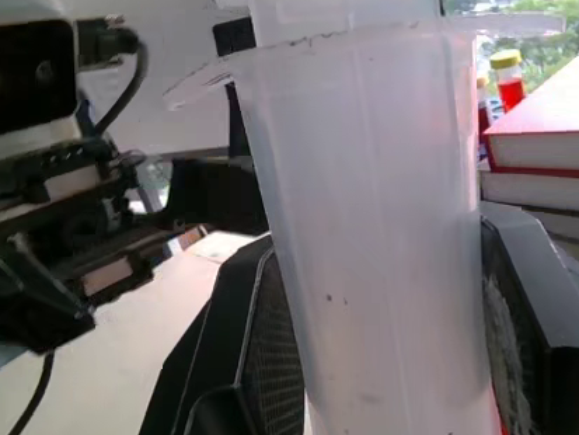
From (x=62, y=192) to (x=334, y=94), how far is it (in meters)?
0.14

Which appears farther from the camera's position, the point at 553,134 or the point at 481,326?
the point at 553,134

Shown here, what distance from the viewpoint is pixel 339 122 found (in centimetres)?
7.4

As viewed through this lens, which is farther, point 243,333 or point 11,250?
point 11,250

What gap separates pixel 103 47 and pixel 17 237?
0.08 m

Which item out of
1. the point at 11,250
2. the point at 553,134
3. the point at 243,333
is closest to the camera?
the point at 243,333

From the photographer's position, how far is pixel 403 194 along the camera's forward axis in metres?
0.08

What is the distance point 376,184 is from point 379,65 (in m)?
0.02

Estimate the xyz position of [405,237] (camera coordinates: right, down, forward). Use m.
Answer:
(0.017, 0.003, 0.078)

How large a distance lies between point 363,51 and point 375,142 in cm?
1.2

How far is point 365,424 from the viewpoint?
0.09 meters

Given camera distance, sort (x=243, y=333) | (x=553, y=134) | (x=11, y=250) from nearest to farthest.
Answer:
(x=243, y=333) < (x=11, y=250) < (x=553, y=134)

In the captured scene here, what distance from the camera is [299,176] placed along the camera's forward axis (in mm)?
79

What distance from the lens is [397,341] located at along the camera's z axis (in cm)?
8.4

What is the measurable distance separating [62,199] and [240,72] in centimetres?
12.7

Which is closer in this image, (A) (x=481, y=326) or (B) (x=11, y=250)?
(A) (x=481, y=326)

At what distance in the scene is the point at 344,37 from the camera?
6.9 cm

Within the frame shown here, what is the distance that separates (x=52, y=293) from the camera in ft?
0.43

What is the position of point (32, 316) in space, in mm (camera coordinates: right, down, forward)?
(-61, 24, 139)

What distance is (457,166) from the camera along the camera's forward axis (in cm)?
7.6

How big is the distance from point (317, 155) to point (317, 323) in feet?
0.09

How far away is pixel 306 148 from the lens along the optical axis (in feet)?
0.25

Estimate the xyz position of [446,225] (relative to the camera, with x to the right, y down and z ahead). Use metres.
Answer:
(0.022, 0.001, 0.078)
